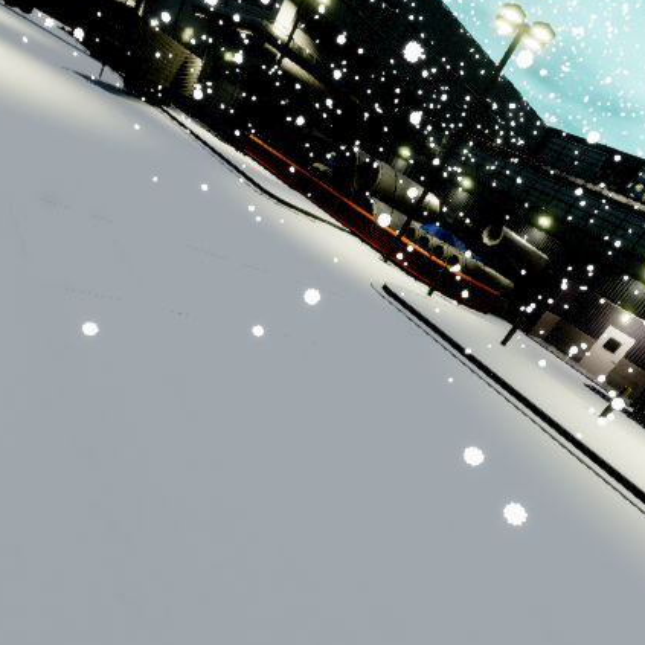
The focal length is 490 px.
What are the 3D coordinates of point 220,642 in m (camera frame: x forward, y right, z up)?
(2.76, -0.62, -1.94)

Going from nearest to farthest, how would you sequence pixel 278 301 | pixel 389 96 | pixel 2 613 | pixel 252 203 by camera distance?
pixel 2 613
pixel 278 301
pixel 252 203
pixel 389 96

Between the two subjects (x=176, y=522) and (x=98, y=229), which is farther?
(x=98, y=229)

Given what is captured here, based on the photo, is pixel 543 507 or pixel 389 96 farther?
pixel 389 96

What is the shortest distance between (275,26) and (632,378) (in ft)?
93.9

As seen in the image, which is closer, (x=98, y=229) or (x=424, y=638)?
(x=424, y=638)

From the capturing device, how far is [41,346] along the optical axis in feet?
14.7

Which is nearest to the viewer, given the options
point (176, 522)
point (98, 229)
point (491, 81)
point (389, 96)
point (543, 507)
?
point (176, 522)

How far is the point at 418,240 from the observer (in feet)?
83.8

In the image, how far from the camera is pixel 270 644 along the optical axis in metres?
2.90

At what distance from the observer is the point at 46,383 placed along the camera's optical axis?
160 inches

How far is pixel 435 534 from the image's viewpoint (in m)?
4.97

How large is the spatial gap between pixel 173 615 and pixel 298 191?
2696cm

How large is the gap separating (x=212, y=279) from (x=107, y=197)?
303cm

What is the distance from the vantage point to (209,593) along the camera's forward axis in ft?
9.86

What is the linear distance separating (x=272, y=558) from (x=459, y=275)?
19.2m

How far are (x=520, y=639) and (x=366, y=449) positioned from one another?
2.51 metres

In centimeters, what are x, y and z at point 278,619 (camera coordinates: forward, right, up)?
(309, -30, -201)

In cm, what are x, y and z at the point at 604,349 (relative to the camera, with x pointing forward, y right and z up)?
(2536, 1461, -153)

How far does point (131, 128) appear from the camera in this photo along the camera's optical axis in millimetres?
19066

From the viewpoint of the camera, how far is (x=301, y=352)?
7637 millimetres

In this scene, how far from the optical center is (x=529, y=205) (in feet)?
91.4

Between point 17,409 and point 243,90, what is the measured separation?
109 feet
